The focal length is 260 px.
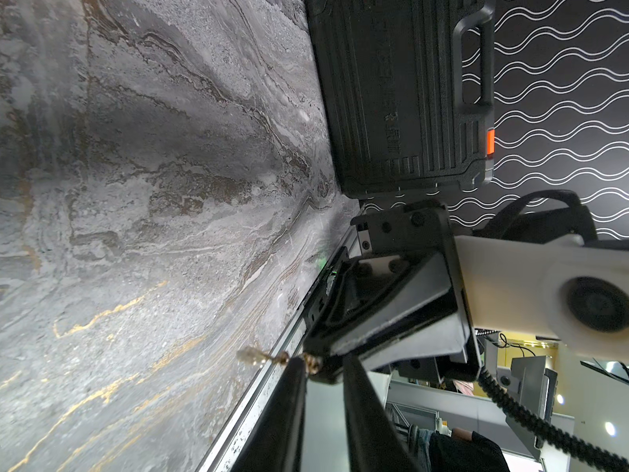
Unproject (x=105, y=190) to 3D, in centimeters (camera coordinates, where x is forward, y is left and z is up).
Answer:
(18.3, 14.0, 2.9)

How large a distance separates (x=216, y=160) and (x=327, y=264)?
11.44 inches

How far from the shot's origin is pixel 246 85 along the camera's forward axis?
307 millimetres

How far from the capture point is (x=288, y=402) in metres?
0.074

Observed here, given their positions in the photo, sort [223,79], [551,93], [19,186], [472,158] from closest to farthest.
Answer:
[19,186] < [223,79] < [472,158] < [551,93]

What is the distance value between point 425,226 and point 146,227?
7.98 inches

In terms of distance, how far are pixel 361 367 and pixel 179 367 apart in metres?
0.203

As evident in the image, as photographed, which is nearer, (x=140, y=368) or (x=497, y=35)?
(x=140, y=368)

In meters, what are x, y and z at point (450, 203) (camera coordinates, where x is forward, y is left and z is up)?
(0.621, -0.330, 0.076)

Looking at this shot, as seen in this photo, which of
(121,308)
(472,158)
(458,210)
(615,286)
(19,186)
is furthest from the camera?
(458,210)

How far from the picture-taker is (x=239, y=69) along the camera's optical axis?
0.297 meters

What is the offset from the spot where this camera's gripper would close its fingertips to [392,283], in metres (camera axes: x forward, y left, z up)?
(0.043, -0.037, 0.023)

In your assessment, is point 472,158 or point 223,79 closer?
point 223,79

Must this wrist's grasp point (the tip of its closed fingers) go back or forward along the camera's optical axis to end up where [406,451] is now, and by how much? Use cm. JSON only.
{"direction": "back", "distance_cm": 3.9}

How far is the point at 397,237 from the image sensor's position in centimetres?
18.0

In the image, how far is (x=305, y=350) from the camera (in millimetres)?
119

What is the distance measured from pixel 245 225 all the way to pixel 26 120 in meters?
0.179

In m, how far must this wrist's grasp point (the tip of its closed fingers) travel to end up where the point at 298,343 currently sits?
0.315

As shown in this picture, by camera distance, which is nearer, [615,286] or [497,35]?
[615,286]

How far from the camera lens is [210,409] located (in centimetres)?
25.8

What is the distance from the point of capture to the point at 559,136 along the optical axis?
0.479 meters

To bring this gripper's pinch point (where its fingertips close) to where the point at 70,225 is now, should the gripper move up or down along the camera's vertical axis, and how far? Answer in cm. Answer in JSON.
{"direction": "up", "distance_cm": 5.2}

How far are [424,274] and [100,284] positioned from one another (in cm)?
20.5

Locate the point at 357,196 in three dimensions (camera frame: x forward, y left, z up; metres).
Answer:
(0.543, -0.091, 0.079)

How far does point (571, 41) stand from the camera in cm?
42.1

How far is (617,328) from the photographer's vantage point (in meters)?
0.105

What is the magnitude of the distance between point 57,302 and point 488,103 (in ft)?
1.787
